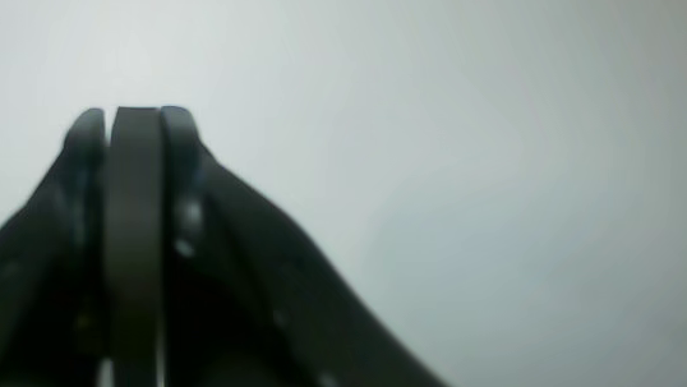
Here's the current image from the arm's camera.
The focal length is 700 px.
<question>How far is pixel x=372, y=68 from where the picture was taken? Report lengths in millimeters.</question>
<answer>~184 millimeters</answer>
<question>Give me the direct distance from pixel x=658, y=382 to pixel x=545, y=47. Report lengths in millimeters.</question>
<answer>~99 millimeters</answer>
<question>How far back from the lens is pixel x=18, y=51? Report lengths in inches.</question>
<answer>~5.9 inches</answer>
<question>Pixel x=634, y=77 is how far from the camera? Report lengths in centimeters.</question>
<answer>~21.4 centimeters</answer>
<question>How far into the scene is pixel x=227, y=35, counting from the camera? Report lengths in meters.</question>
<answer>~0.168 meters</answer>
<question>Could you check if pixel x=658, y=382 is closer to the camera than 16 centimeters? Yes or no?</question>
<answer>no</answer>
